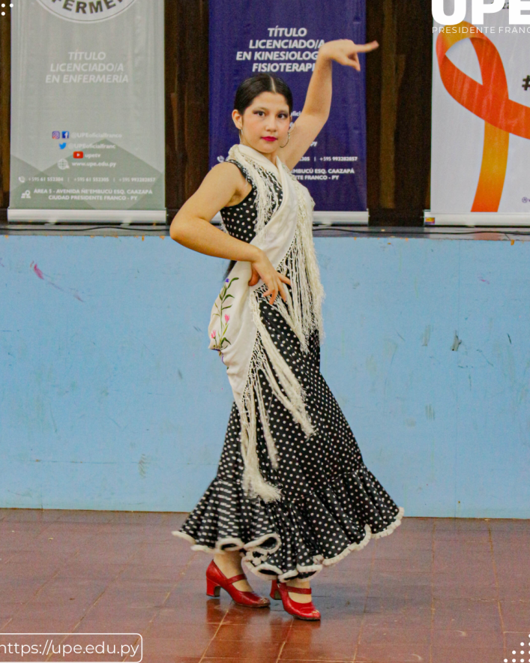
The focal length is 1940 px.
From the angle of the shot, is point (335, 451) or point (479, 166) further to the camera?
point (479, 166)

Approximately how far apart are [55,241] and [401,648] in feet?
12.3

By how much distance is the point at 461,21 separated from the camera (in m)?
10.0

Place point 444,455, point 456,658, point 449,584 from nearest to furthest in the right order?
point 456,658
point 449,584
point 444,455

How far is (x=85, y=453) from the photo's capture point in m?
9.85

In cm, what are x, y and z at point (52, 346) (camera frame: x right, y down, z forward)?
(-108, 7, 982)

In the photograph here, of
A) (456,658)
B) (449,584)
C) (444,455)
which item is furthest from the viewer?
(444,455)

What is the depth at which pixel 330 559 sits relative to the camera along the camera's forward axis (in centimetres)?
700

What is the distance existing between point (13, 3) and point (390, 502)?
170 inches

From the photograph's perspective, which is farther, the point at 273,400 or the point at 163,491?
the point at 163,491

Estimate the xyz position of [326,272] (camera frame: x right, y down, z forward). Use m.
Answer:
(0.30, -0.29, 9.51)

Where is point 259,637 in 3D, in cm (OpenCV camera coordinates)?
(-2, 107, 679)

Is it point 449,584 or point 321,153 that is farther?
point 321,153

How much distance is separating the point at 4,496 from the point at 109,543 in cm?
125

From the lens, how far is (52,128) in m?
10.5

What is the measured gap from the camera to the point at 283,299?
23.3ft

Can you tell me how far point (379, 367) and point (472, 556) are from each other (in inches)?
51.2

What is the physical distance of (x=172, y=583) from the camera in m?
7.92

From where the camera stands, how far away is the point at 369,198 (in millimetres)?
11659

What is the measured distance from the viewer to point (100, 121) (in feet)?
34.3

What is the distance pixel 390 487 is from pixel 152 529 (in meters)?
1.22

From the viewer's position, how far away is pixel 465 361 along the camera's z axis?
9.47 m

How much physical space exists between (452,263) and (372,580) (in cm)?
197
